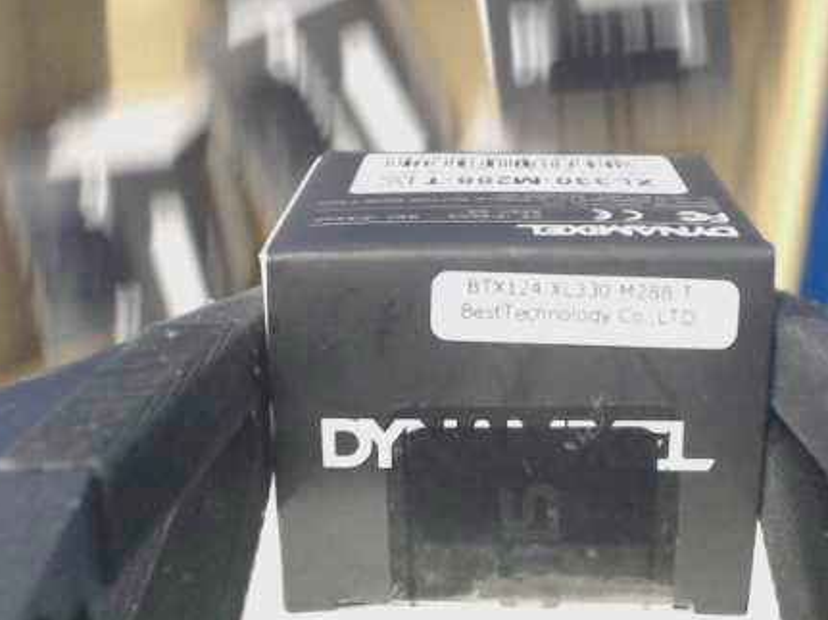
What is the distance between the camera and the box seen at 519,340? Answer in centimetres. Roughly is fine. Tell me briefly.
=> That's 13 centimeters.
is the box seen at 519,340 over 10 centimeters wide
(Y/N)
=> N
